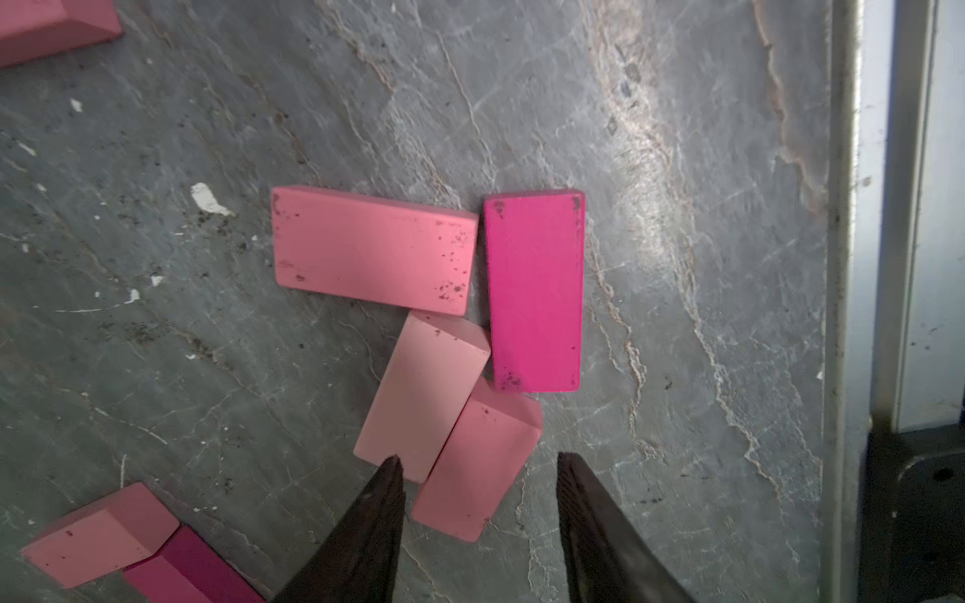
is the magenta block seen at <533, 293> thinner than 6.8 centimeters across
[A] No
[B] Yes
[B]
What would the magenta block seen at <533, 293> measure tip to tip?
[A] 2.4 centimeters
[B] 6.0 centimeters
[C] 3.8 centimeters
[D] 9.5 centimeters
[B]
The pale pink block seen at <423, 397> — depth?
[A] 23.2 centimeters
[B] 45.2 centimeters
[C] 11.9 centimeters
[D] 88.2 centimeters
[C]
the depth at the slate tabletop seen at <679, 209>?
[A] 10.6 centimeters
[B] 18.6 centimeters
[A]
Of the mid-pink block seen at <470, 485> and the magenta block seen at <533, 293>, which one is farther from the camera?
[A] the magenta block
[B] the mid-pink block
[B]
